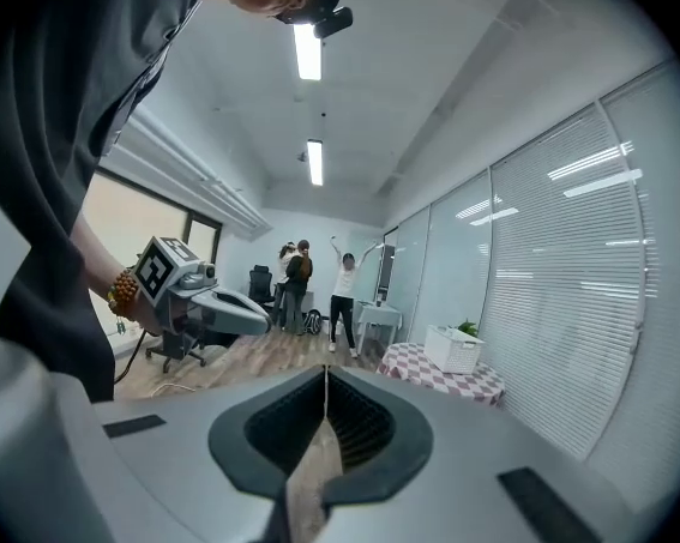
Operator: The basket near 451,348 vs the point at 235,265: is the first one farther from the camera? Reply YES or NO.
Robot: NO.
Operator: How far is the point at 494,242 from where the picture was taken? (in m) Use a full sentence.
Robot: From where the picture was taken, the point at 494,242 is about 1.28 metres away.
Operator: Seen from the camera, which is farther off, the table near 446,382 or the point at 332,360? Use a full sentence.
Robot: Comparing the table near 446,382 with the point at 332,360, the object at greater depth is the point at 332,360.
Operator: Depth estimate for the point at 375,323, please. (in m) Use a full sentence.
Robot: The range from the camera to the point at 375,323 is 2.73 metres.
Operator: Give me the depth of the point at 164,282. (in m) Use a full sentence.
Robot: The point at 164,282 has a depth from the camera of 0.16 metres.
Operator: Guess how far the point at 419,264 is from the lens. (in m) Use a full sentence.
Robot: The point at 419,264 sits 2.56 metres from the camera.
